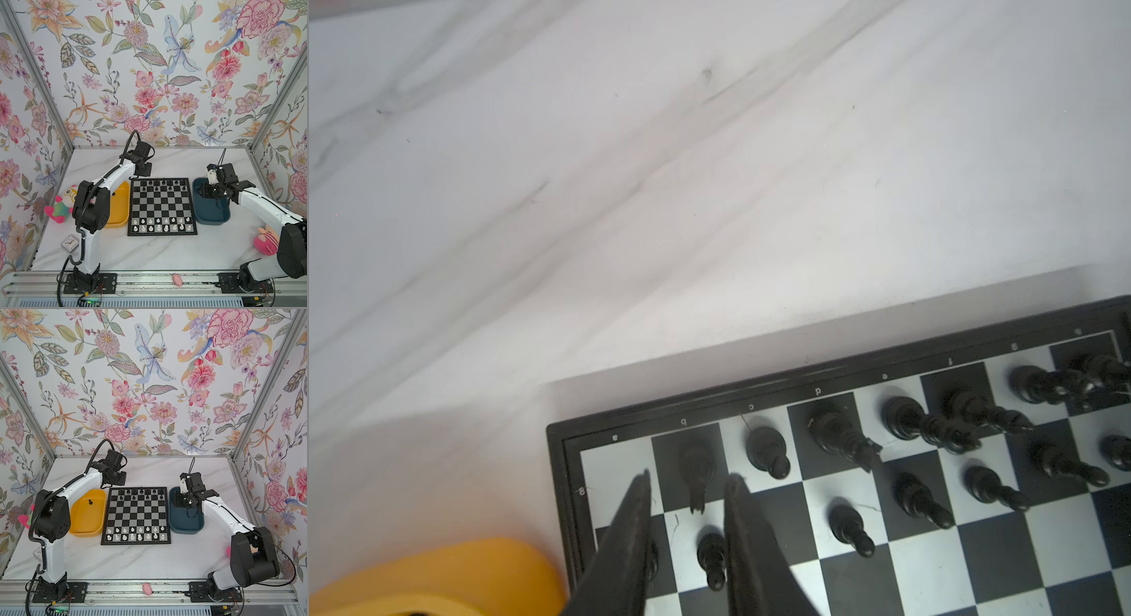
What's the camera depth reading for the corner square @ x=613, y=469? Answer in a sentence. The corner square @ x=613, y=469 sits about 17.2 cm away.
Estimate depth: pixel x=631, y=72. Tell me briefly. Looks like 20.9 cm.
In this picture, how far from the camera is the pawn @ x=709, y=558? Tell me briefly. Somewhere near 16.6 cm.
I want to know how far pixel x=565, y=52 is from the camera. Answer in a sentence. I'd estimate 20.6 cm.
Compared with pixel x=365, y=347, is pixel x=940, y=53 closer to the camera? no
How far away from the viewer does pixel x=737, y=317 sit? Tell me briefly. Approximately 20.4 cm.
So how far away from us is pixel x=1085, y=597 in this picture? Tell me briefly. Approximately 19.2 cm.
